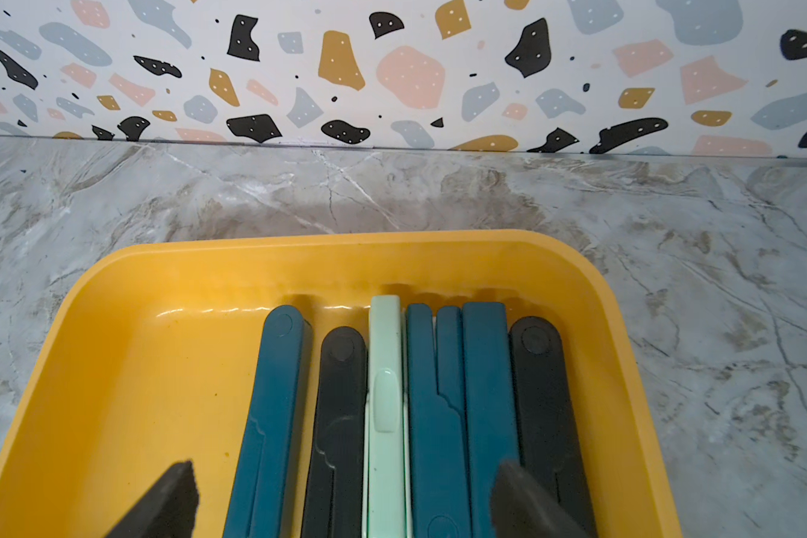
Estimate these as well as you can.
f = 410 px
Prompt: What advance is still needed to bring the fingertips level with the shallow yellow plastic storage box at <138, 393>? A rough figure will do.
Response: 17 cm

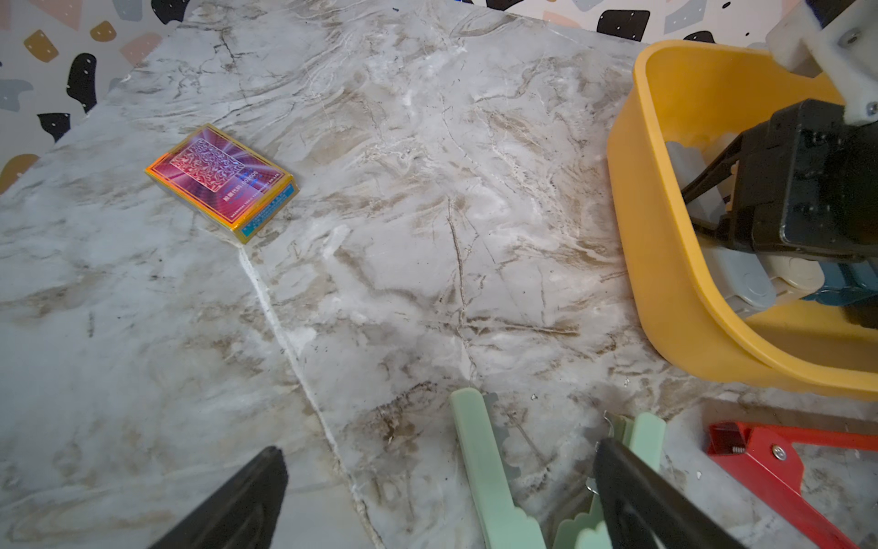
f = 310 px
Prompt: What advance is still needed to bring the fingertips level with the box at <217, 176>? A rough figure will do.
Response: 17 cm

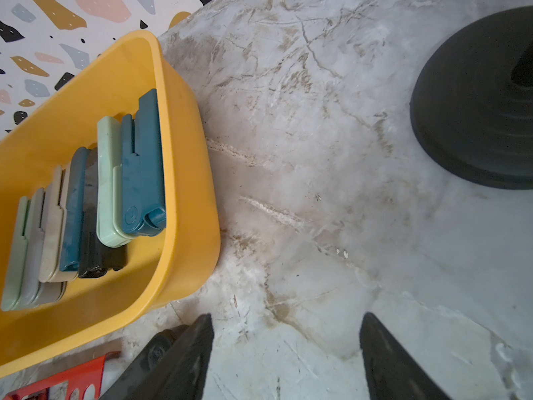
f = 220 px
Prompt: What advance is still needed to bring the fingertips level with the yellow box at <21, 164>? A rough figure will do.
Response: 22 cm

